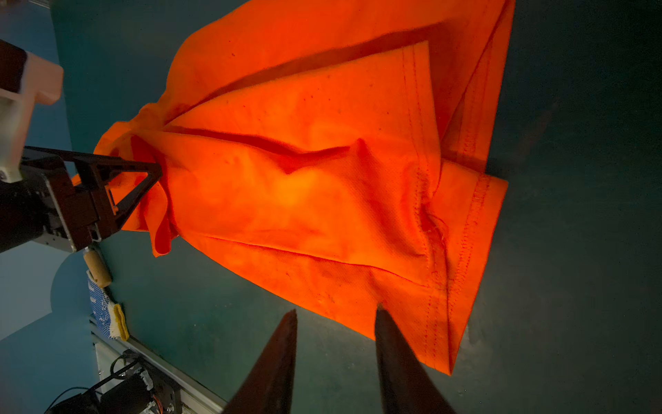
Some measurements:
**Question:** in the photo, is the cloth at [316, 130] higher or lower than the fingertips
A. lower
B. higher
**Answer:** B

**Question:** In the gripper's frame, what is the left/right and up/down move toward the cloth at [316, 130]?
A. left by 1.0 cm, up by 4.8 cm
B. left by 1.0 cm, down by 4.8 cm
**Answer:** A

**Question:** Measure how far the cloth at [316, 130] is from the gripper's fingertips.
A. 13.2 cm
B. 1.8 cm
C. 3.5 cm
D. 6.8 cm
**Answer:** A

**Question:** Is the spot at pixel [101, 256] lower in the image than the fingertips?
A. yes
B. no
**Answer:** B

